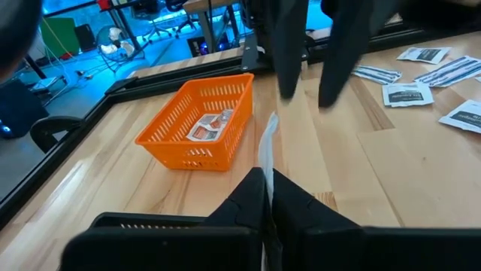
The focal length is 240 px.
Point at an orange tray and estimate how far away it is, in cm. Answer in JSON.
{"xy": [188, 154], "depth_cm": 28.6}
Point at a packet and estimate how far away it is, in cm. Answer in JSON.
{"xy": [210, 126], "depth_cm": 36.4}
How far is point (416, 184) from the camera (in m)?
0.22
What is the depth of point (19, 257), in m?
0.27
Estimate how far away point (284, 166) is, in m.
0.28
